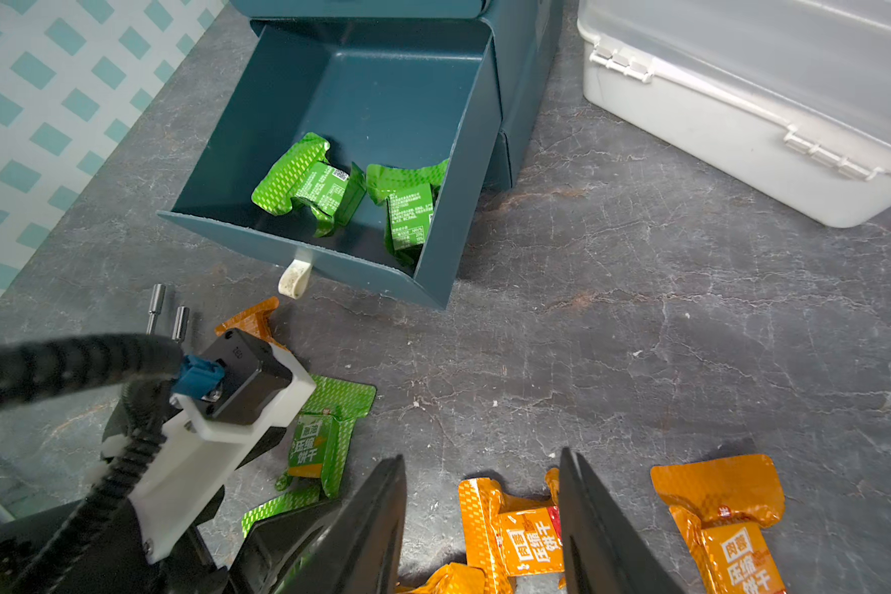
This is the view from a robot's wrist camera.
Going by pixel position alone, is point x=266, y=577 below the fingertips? Yes.
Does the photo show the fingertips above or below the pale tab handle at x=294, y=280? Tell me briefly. In the photo, the fingertips are below the pale tab handle at x=294, y=280.
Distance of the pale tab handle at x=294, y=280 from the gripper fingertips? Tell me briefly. The distance from the fingertips to the pale tab handle at x=294, y=280 is 17.3 centimeters.
